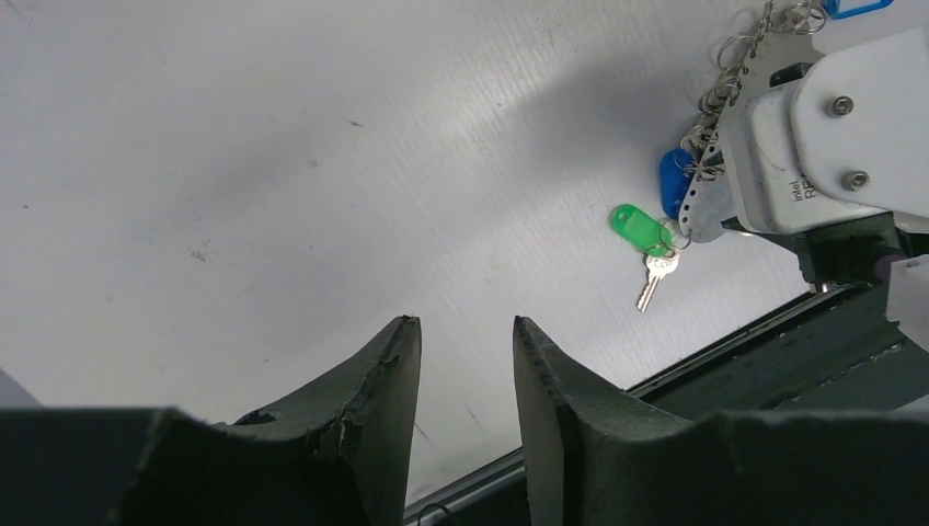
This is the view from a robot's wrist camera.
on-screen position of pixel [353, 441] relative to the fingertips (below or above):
Below.
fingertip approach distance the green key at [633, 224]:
14.8 centimeters.
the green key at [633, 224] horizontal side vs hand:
Right.
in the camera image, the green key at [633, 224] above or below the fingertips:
Above.
